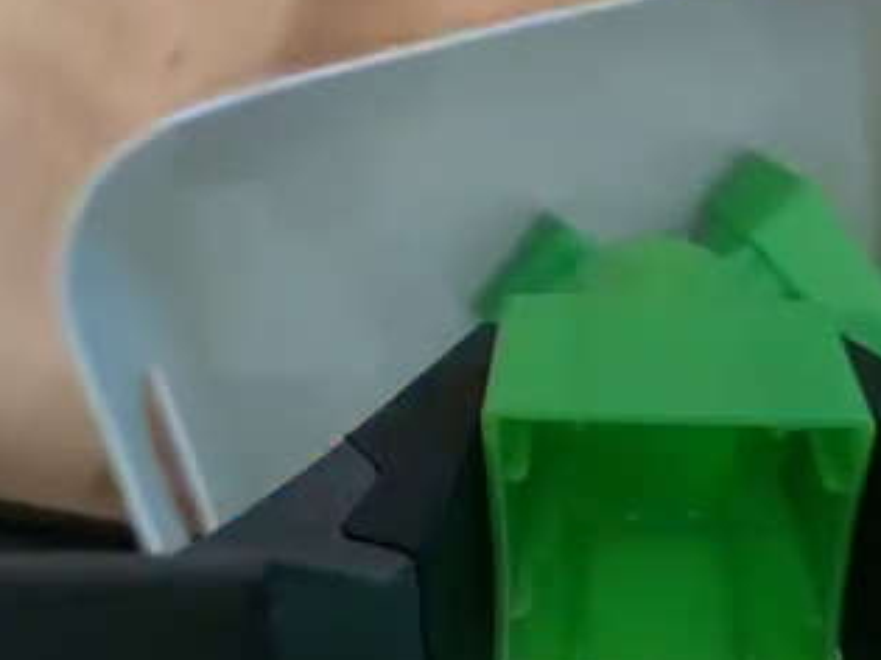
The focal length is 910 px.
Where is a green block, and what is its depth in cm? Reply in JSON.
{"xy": [675, 423], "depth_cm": 7.4}
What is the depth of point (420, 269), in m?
0.22
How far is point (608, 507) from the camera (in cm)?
8.0
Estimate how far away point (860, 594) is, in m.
0.08
